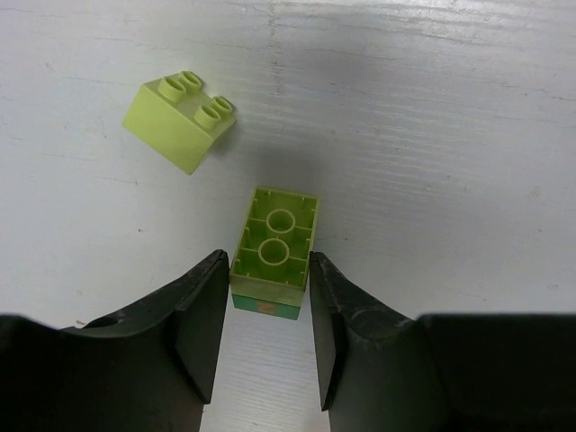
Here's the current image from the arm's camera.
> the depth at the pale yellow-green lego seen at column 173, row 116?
Somewhere near 12.8 centimetres.
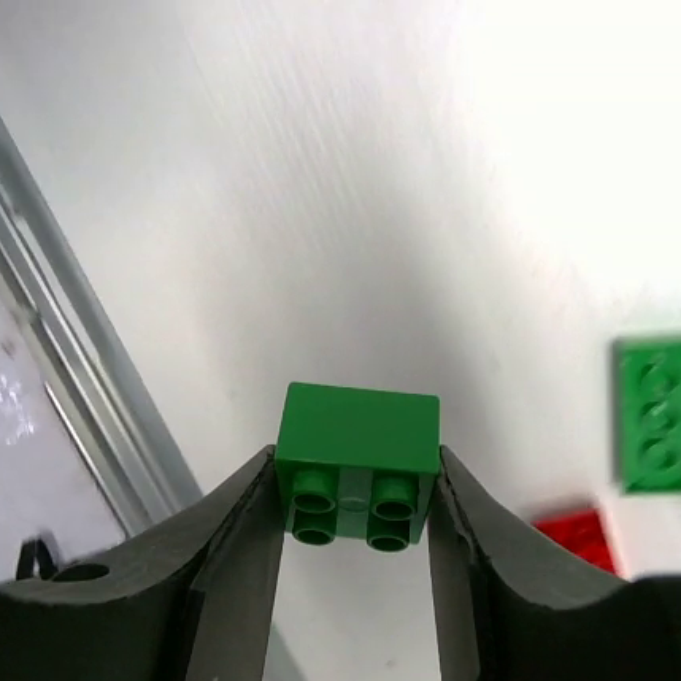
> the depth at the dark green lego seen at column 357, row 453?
Somewhere near 11.7 centimetres.
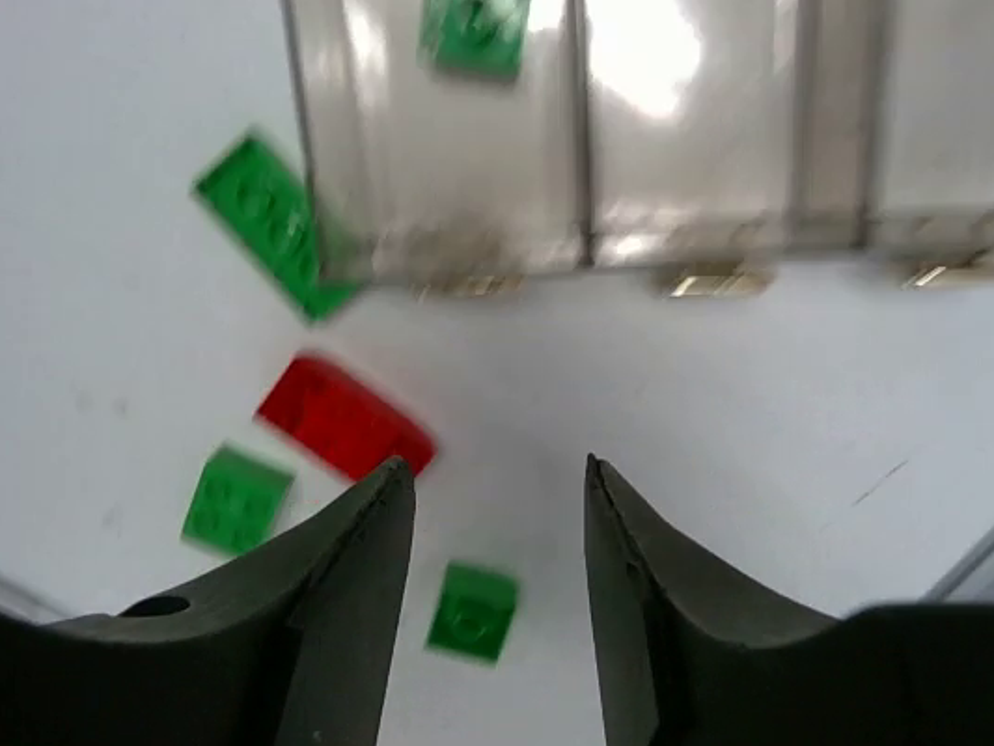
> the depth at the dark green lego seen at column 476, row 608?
Somewhere near 30.0 centimetres.
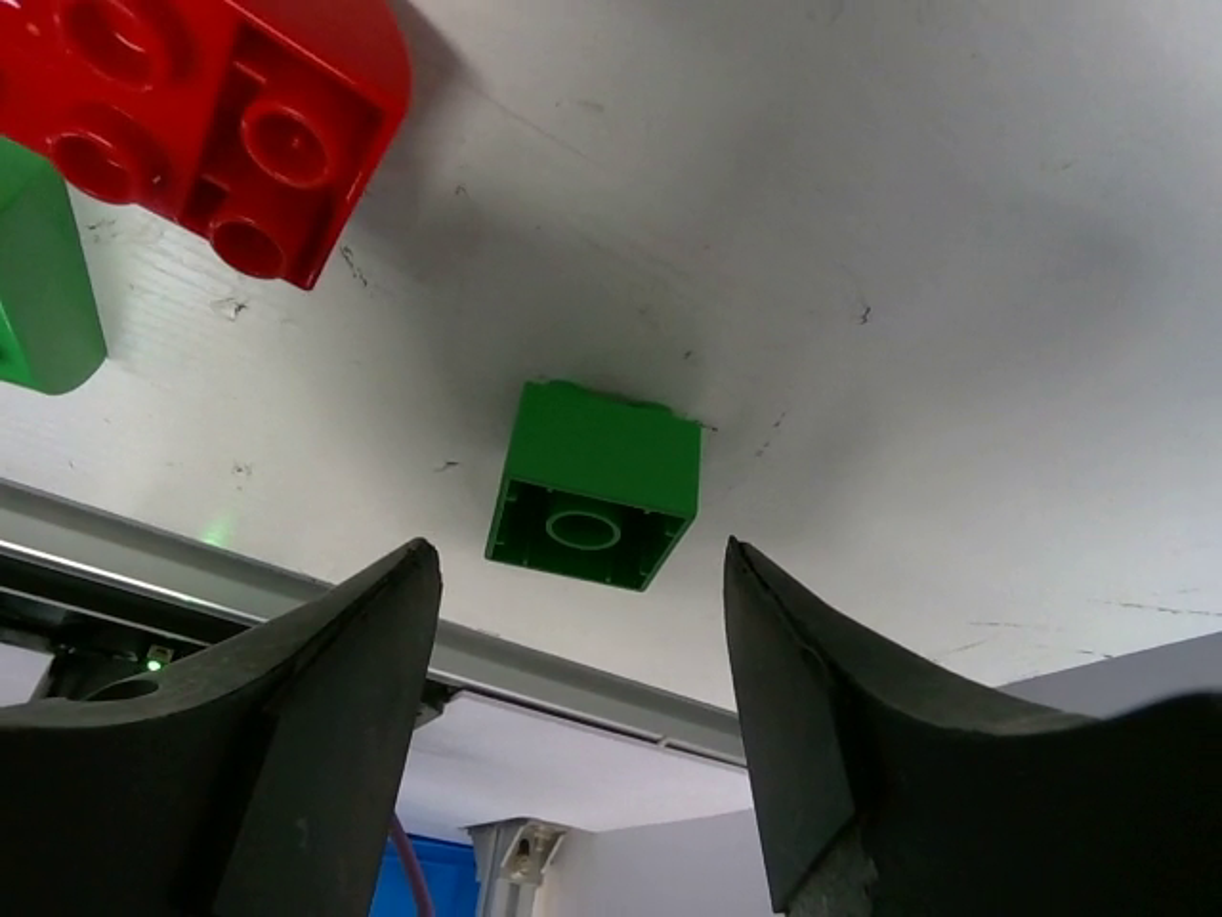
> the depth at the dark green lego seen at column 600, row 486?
Somewhere near 12.0 centimetres.
